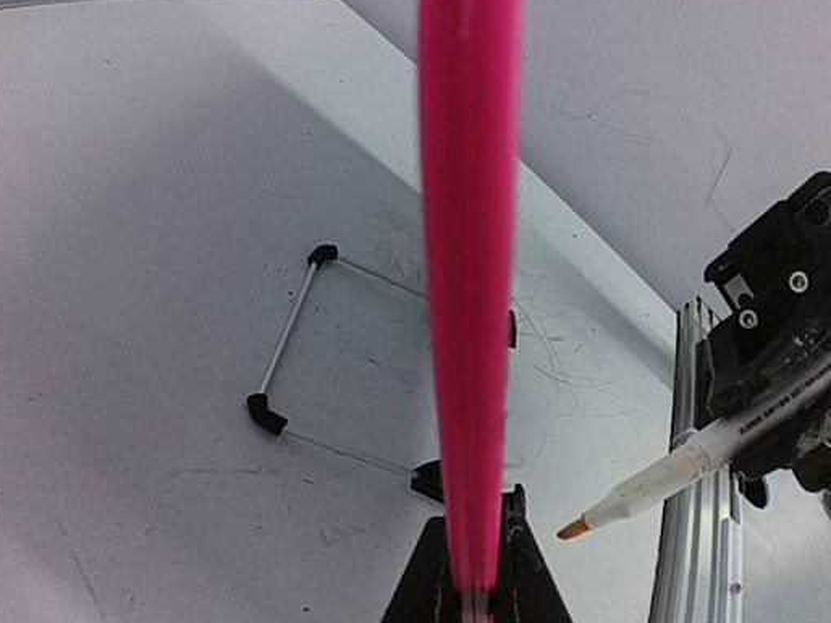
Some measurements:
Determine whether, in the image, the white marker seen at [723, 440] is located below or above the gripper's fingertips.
The white marker seen at [723, 440] appears above the gripper's fingertips in the image.
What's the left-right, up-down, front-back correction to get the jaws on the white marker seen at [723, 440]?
Travel 5.2cm right, 0.5cm up and 1.7cm forward.
